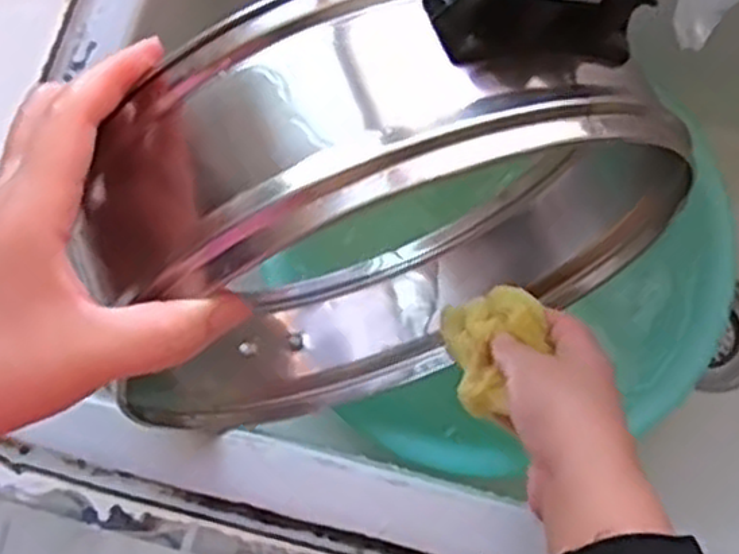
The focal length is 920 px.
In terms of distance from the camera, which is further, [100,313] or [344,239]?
[344,239]

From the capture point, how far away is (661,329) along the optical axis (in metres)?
0.586

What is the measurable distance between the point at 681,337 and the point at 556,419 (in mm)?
206

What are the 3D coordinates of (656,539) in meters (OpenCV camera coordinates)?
(0.113, 0.103, 0.361)

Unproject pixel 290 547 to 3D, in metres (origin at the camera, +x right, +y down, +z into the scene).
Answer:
(-0.041, 0.140, 0.479)

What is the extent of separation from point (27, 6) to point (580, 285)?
369 mm

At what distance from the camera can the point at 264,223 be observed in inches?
12.03

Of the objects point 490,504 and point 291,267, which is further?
point 291,267

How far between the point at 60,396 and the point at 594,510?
212 mm

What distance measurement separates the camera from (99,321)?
0.303 meters

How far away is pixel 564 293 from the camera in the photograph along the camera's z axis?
0.539 m

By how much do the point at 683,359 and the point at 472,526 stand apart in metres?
0.192

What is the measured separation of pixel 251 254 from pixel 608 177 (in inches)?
10.24

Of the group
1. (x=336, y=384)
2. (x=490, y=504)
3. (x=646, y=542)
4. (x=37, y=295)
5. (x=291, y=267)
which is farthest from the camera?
(x=291, y=267)

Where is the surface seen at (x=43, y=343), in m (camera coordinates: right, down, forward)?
(-0.105, 0.021, 0.300)

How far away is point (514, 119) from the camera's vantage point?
30.8 centimetres

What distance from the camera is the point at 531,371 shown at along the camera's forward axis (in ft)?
1.455

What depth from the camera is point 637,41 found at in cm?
66.3

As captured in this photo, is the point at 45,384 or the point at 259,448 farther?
the point at 259,448

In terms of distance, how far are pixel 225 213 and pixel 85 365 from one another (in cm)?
6.8

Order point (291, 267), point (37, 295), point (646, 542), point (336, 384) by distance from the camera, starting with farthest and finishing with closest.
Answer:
point (291, 267)
point (336, 384)
point (646, 542)
point (37, 295)

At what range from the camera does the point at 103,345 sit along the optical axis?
30.5 centimetres

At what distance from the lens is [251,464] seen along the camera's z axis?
0.492 metres
